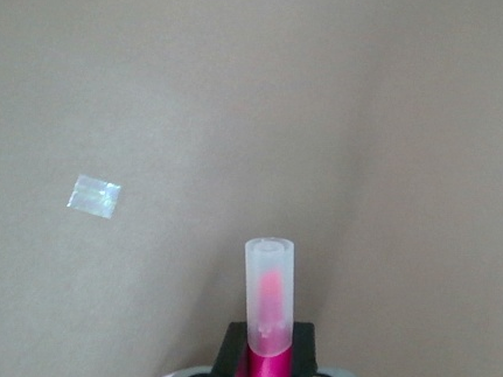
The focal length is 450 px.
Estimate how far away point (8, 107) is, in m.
0.314
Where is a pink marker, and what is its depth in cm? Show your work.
Pixel: (269, 256)
Opposite edges: (249, 346), (291, 346)
Apparent size = 291 - 249 = 42 px
Physical size ~ 1.3 cm
Depth = focal length * physical size / apparent size = 450 * 1.3 / 42 = 13.9 cm
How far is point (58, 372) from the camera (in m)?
0.301
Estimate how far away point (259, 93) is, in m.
0.362
